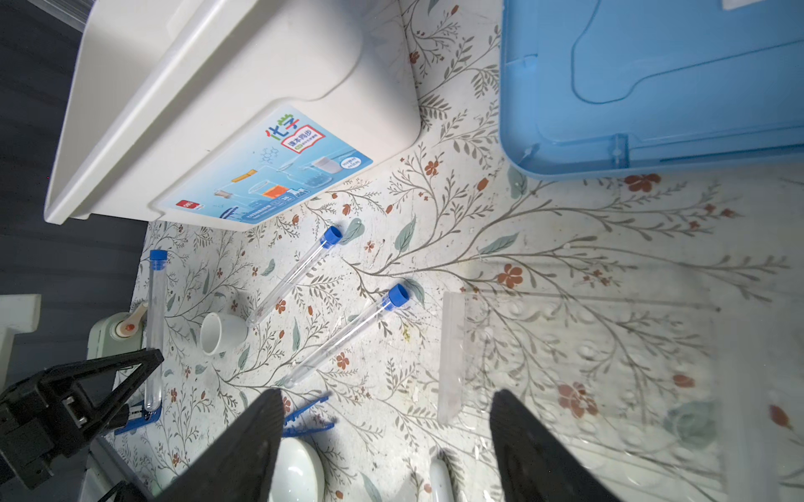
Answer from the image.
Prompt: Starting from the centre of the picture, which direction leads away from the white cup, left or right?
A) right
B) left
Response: A

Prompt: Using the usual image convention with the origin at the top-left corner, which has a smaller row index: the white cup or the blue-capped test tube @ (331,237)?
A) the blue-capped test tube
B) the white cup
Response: A

